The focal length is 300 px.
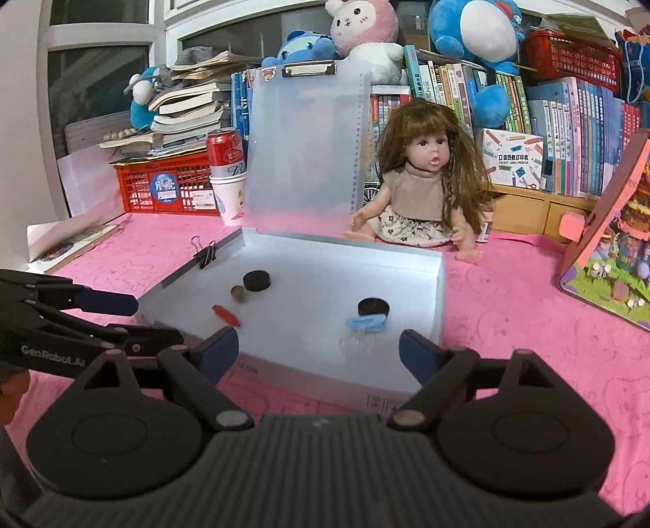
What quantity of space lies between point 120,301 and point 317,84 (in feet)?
1.515

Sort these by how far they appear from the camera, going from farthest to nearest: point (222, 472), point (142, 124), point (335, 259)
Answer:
point (142, 124)
point (335, 259)
point (222, 472)

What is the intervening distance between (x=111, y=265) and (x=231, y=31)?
744 mm

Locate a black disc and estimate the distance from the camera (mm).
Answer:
(256,280), 360 mm

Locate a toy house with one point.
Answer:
(609,243)

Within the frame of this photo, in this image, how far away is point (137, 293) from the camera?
363 millimetres

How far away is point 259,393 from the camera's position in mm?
228

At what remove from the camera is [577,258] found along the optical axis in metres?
0.292

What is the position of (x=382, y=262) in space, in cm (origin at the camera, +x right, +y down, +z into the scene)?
(8.0, 0.5, 39.4)

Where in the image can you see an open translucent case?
[440,293]

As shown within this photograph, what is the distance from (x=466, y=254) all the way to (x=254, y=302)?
29.6 cm

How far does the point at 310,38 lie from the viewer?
0.510m

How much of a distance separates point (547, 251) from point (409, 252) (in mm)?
283

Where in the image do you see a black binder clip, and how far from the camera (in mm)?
(206, 253), 386 mm

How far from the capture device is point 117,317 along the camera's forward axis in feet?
1.022

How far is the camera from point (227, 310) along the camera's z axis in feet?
1.023

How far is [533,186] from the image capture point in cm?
43.7

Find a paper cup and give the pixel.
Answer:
(231, 200)

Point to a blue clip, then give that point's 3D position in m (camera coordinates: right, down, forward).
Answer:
[365,323], at (0.042, 0.062, 0.286)

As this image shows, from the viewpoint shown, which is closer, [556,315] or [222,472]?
[222,472]

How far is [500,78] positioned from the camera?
16.16 inches

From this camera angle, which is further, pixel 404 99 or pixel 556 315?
pixel 404 99

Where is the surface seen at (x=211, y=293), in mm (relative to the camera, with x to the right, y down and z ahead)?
(-137, 42, 355)
